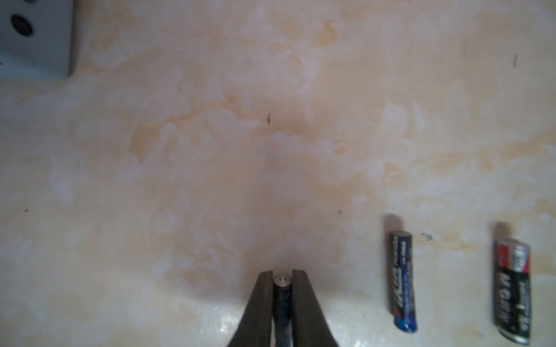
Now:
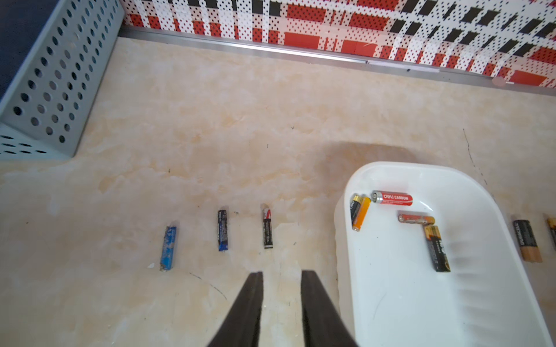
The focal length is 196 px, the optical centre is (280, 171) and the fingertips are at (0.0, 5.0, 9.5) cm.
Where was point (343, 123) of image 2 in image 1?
out of view
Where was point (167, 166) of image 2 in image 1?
[263, 108]
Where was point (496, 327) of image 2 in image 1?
out of view
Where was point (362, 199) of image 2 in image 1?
out of view
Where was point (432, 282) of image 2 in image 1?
out of view
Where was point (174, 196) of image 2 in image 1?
[286, 182]
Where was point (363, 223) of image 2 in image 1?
out of view
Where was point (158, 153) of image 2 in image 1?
[241, 73]
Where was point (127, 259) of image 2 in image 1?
[211, 306]
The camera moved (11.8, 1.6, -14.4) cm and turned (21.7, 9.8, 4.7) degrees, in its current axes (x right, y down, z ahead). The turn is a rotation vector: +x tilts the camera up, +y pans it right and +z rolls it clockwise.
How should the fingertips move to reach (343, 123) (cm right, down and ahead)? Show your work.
In image 1: out of view, so can't triangulate
Estimated depth ≈ 31.0 cm
Right of the camera ≈ 9.9 cm
Down from the camera ≈ -7.1 cm
From the fingertips = (right, down, depth) - fingertips = (9.9, -7.1, 31.0) - (0.0, 5.0, 9.5) = (9.9, -12.1, 21.5) cm
Would closing now pinch that exact spot? no
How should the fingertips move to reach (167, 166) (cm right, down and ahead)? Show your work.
In image 1: (263, 108)
Lens distortion: small
With the camera's turn undone = (263, 108) rotated by (-21.7, -9.8, -4.7) degrees = (228, 187)
Shift in x = 228 - 167 = 61 px
Pixels from centre = 228 - 280 = -52 px
Depth = (focal length × move right - pixels from centre × move ahead) / shift = (196 × 11.8 - (-52) × (-14.4)) / 61 = (2312.8 - 748.8) / 61 = 1564 / 61 = 25.6 cm
Right of the camera ≈ -14.9 cm
Down from the camera ≈ -0.5 cm
From the fingertips = (right, down, depth) - fingertips = (-14.9, -0.5, 25.6) - (0.0, 5.0, 9.5) = (-14.9, -5.5, 16.1) cm
Would closing now pinch that exact spot? no
